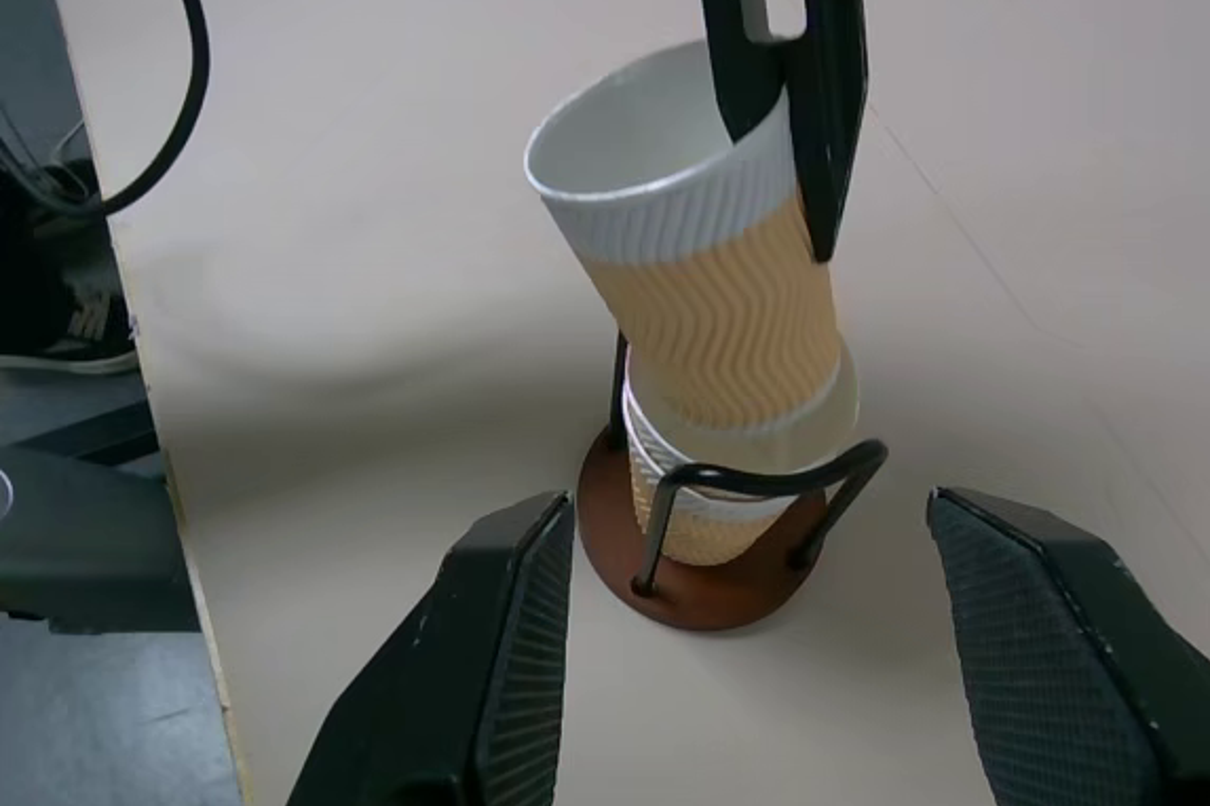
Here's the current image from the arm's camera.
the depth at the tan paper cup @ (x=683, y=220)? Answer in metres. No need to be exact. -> 0.17 metres.
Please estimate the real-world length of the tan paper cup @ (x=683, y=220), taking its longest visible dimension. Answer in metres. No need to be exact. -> 0.10 metres.
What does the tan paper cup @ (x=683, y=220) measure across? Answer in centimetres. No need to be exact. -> 5 centimetres.
